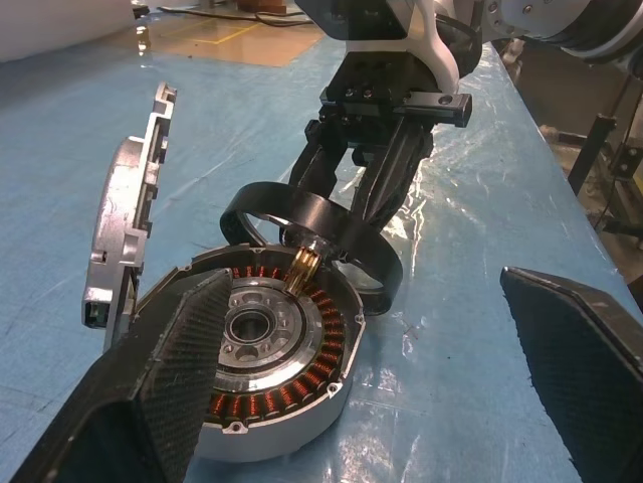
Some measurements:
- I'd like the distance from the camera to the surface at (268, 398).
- About 0.138 m.
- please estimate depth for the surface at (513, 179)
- About 0.325 m.
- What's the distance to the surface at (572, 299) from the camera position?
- About 0.075 m.
